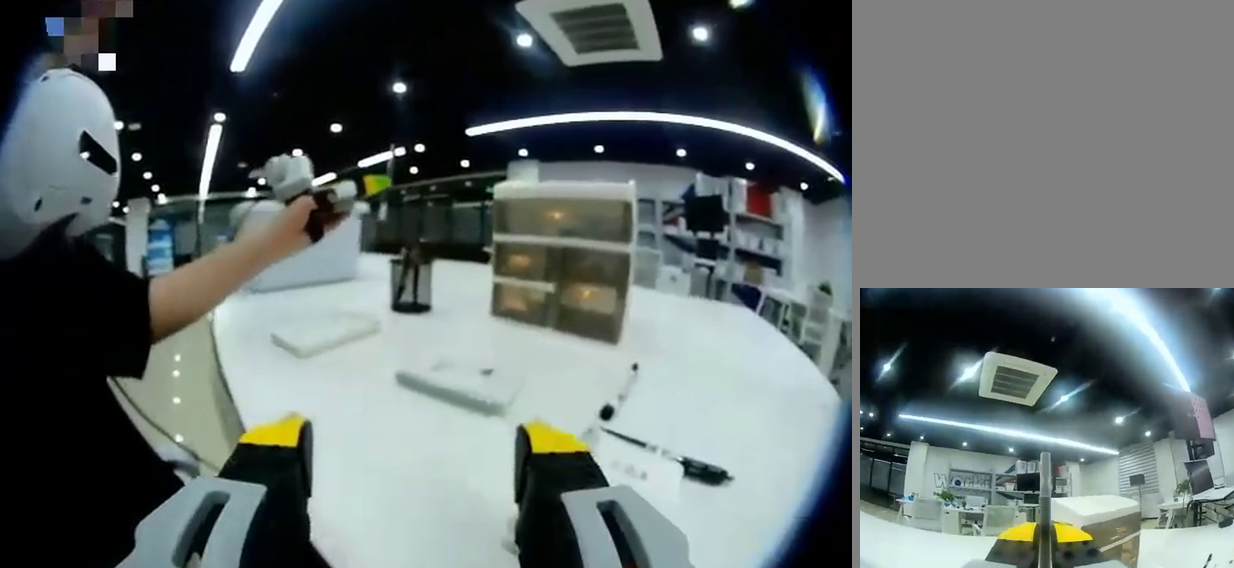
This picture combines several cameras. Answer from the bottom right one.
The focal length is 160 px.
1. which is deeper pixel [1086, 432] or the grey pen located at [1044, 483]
Pixel [1086, 432]
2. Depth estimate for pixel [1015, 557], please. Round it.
6 centimeters
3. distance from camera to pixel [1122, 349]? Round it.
194 centimeters
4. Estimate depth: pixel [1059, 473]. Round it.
582 centimeters
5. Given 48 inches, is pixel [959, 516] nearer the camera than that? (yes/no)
No
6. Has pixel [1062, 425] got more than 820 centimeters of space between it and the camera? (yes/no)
No
